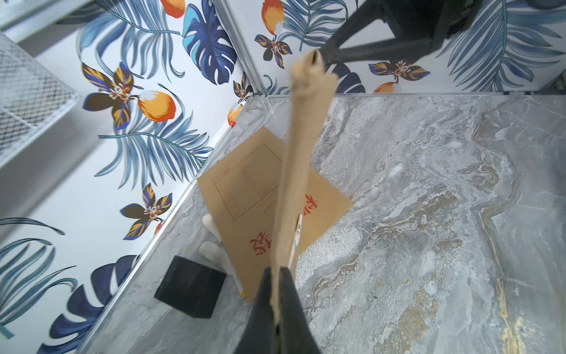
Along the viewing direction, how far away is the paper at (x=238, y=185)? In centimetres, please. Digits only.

47

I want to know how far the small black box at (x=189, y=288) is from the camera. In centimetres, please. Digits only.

33

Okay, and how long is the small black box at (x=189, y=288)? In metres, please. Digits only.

0.10

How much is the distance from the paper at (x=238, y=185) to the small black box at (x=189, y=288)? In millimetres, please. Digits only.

210

